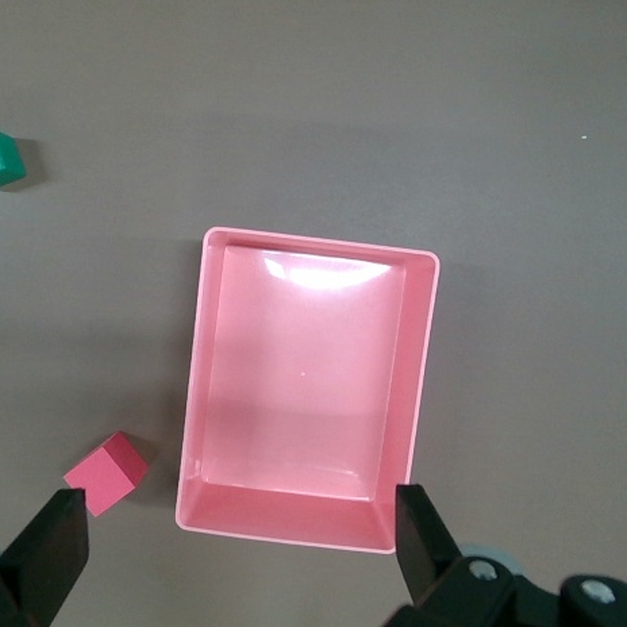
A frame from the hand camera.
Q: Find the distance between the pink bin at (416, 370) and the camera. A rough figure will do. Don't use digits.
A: fifty-five centimetres
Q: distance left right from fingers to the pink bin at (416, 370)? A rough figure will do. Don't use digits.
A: right: sixteen centimetres
